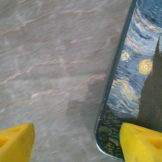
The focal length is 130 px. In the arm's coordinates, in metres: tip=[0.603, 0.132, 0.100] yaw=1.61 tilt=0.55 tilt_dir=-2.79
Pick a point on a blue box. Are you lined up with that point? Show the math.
Blue box: at (150, 67)
Spot straight below the gripper: (89, 111)
Offset right in the image ≈ 0.051 m
Offset up in the image ≈ 0.043 m
Image right, in the arm's axes = (cos(yaw), sin(yaw)) = (cos(1.61), sin(1.61)) = (-0.039, 0.999)
Image up, in the arm's axes = (-sin(yaw), cos(yaw)) = (-0.999, -0.039)
Move = offset right × image right + offset up × image up = 0.051 × (-0.039, 0.999) + 0.043 × (-0.999, -0.039) = (-0.045, 0.049) m
Target = tip + move = (0.603, 0.132) + (-0.045, 0.049) = (0.558, 0.181) m
Length of the move = √((-0.045)² + 0.049²) = 0.067 m
Lined up (within 0.02 m)? 0.067 ≥ 0.02, so no
